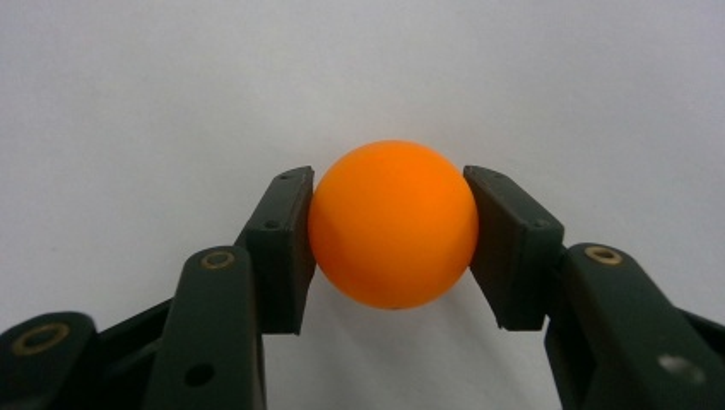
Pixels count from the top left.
Would you mind estimating how wide the orange ball is (inches)?
Answer:
1.7
Range to the orange ball (inches)?
Answer:
3.4
